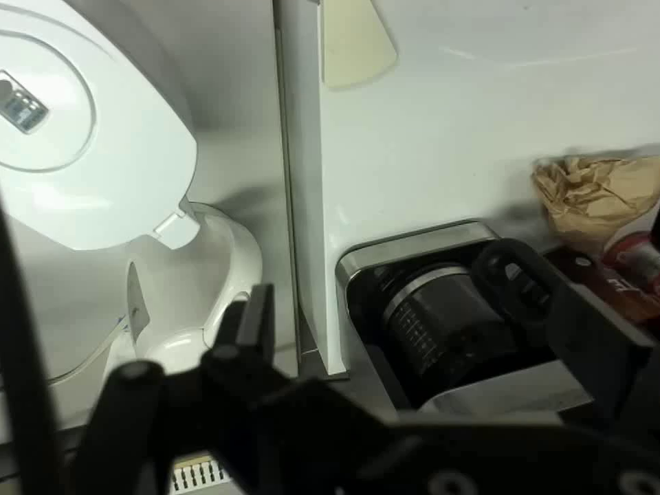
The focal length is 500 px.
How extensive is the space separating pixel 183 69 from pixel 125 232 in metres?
0.300

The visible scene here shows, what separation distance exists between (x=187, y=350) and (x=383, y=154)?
31.1 cm

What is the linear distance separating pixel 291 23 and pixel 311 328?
45.7cm

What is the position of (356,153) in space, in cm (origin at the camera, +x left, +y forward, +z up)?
(-3.0, 58.7, 10.9)

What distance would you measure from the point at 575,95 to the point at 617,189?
13.9 centimetres

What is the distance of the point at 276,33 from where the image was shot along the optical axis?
2.034 ft

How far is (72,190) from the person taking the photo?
1.188 feet

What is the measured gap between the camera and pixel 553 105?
0.624 metres

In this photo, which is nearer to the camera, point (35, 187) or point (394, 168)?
point (35, 187)

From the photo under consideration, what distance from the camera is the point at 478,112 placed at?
60.3 centimetres

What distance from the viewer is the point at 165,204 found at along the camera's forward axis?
0.388m

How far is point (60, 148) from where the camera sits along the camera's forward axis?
0.345 metres

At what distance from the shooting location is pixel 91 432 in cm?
9.0

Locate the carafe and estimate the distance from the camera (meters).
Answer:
(448,322), 0.558 meters

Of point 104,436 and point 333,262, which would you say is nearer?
point 104,436

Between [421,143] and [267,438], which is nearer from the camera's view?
[267,438]

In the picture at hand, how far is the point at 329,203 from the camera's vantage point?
1.994 ft

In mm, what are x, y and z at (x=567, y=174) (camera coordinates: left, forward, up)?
(-316, 678, 96)
